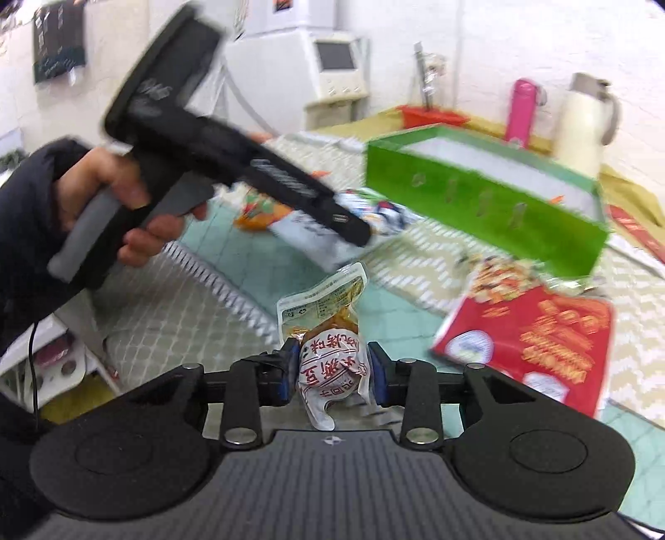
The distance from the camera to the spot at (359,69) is 78.7 cm.
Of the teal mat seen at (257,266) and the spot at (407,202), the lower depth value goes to the teal mat seen at (257,266).
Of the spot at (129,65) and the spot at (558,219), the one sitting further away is the spot at (129,65).
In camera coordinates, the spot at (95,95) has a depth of 62.4 cm.
